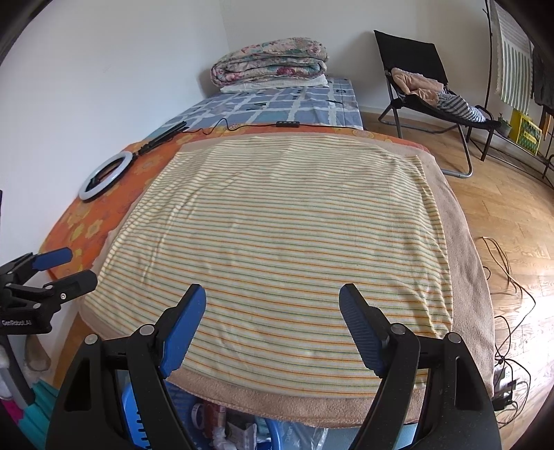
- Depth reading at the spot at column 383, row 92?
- 126.8 centimeters
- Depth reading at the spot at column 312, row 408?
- 14.9 centimeters
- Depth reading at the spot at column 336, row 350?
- 18.5 centimeters
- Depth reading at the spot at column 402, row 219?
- 27.8 centimeters
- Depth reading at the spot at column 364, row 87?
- 130.7 centimeters
